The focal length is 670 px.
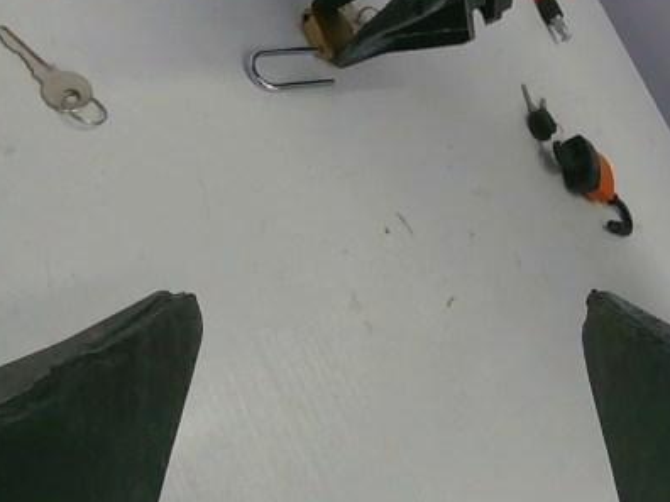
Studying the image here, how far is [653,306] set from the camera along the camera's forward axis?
1.698 feet

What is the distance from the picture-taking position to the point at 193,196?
29.3 cm

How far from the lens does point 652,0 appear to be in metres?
0.721

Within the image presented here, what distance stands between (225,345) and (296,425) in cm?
4.5

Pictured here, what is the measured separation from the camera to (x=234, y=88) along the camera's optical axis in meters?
0.332

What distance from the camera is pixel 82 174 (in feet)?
0.871

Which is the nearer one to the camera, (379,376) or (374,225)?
(379,376)

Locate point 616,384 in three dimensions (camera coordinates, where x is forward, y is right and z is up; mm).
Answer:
(122, 53, -25)

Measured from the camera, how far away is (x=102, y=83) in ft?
0.940

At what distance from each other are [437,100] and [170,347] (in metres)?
0.340

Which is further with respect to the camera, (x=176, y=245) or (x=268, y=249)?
(x=268, y=249)

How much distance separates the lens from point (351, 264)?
334 mm

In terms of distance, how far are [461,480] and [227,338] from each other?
138mm

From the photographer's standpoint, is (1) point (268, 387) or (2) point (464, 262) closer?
(1) point (268, 387)

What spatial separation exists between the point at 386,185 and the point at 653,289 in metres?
0.289

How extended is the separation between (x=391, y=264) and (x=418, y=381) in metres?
0.062

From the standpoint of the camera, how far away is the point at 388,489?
295mm

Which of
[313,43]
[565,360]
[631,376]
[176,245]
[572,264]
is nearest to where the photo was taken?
[631,376]

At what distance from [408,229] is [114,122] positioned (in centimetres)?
16.5

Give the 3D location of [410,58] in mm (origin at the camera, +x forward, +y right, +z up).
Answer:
(440, 51, 130)

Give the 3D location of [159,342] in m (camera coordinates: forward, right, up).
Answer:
(0.131, -0.033, -0.017)

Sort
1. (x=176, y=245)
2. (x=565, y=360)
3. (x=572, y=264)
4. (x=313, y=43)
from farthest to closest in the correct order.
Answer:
(x=572, y=264) → (x=565, y=360) → (x=313, y=43) → (x=176, y=245)

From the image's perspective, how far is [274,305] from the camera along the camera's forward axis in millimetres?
297
